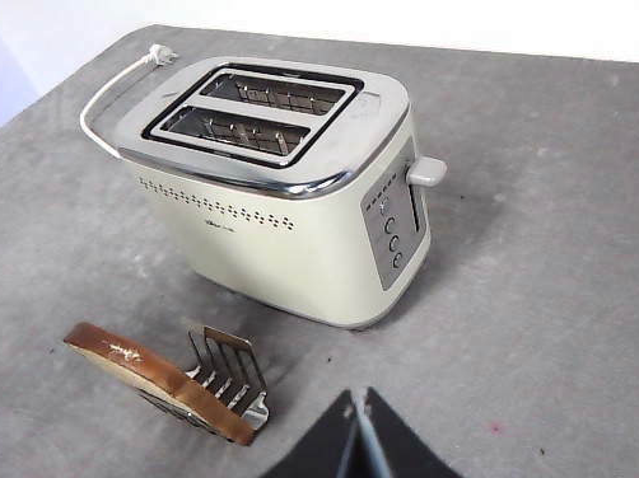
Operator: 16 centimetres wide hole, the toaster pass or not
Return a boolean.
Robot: False
